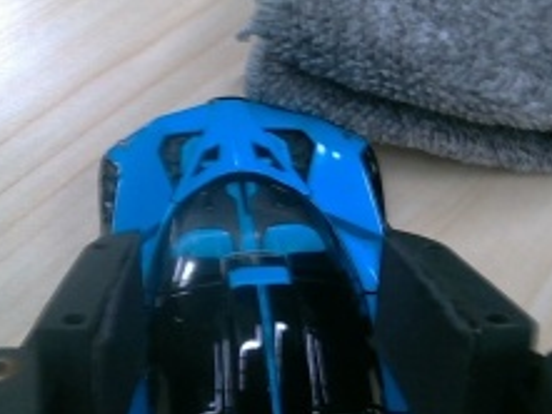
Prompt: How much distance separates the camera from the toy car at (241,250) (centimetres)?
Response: Close to 9.7 cm.

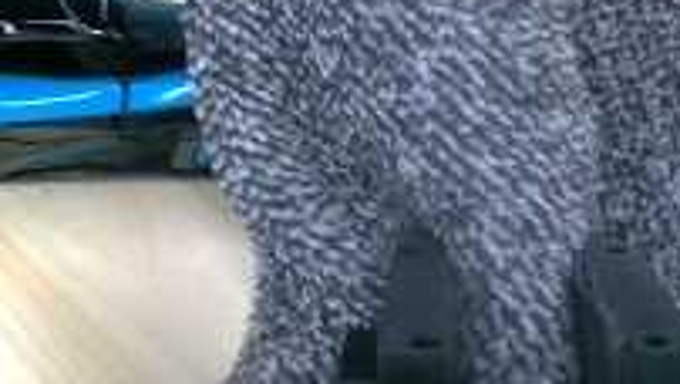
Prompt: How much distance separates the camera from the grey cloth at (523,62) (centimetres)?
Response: Close to 10.0 cm.

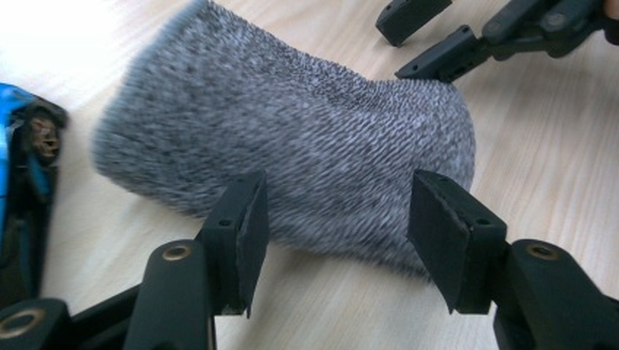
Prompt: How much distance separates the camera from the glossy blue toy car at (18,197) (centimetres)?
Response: Close to 11.5 cm.

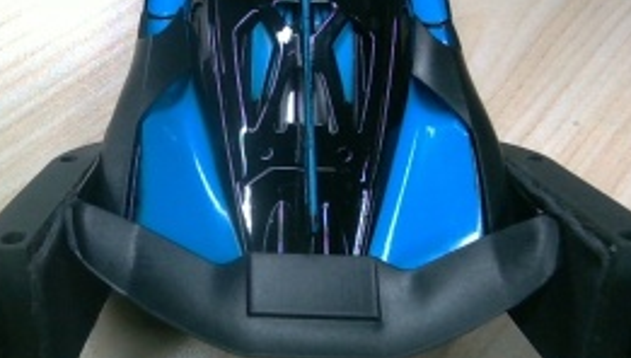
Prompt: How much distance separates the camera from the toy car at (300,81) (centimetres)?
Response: Close to 7.9 cm.

